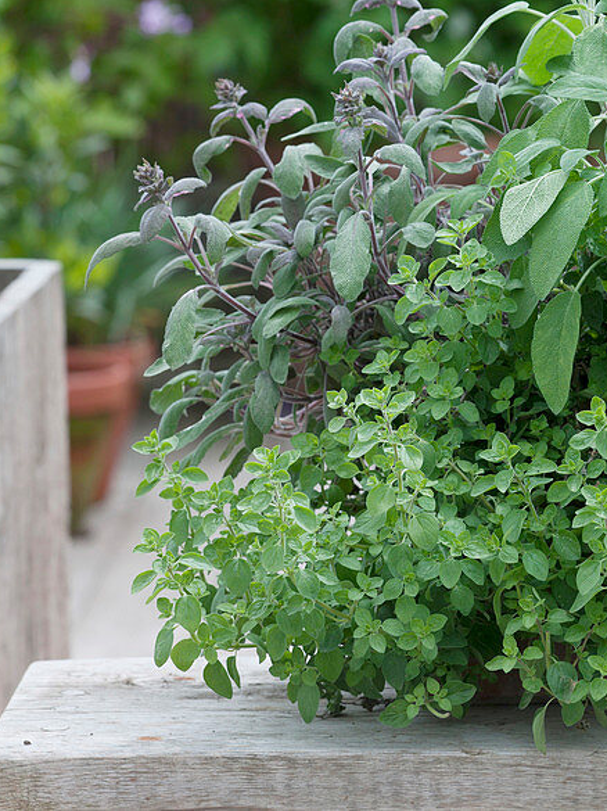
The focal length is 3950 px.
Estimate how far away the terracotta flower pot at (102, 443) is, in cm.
641.2
